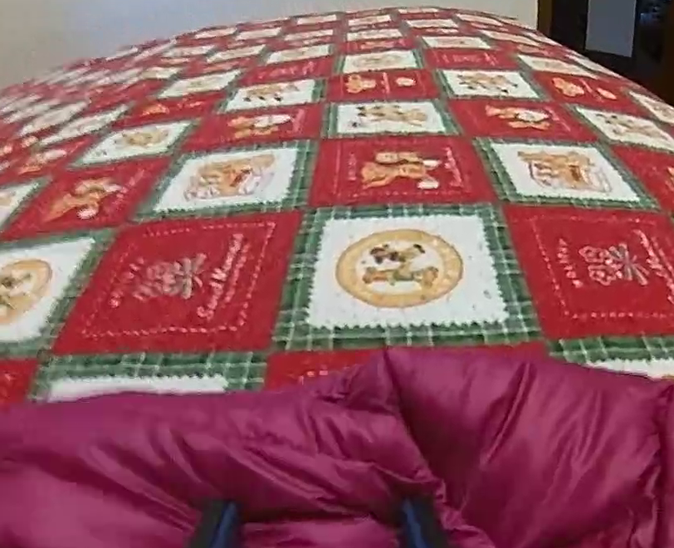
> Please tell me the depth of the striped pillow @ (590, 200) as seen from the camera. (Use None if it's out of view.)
None
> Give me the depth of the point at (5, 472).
11.0 cm
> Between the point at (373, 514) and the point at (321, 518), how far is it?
1.2 cm
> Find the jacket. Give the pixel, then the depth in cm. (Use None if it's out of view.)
(578, 483), 9.6 cm
